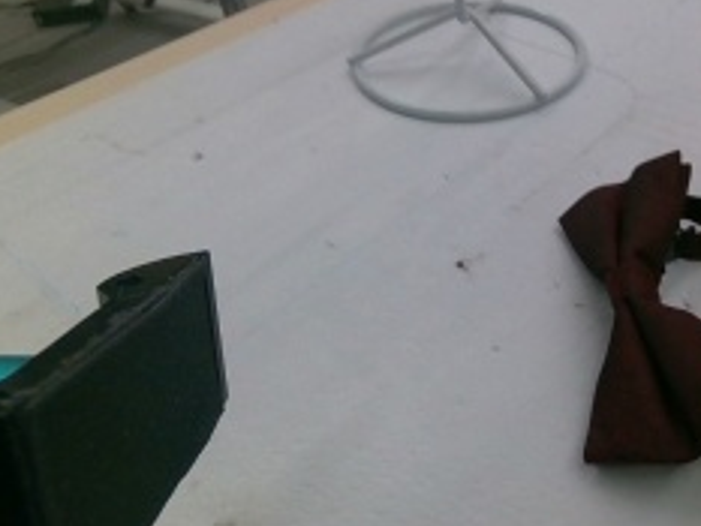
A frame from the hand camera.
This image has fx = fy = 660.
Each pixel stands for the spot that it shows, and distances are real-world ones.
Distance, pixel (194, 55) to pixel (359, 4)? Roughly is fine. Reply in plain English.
Going straight from pixel (194, 55) to pixel (359, 4) covers 119 mm.
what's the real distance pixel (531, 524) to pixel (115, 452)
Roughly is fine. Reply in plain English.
Measured in 3D, the distance from pixel (531, 524) to pixel (115, 452) is 151 mm.
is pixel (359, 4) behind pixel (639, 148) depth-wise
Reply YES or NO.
YES
